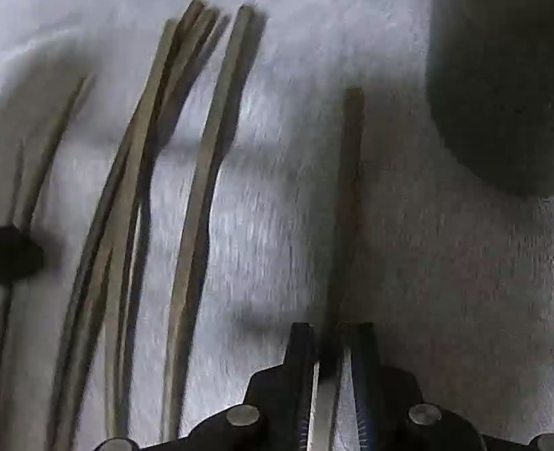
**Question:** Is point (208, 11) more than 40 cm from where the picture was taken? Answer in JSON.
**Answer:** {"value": false}

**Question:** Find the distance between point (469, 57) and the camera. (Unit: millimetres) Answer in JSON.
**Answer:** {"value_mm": 78}

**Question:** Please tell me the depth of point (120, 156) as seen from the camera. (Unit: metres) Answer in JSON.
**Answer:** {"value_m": 0.165}

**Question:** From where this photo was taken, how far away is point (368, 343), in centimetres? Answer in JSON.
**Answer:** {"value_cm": 10.6}

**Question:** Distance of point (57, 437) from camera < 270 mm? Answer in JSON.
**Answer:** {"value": true}

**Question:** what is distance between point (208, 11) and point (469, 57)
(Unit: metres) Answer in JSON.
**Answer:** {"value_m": 0.122}

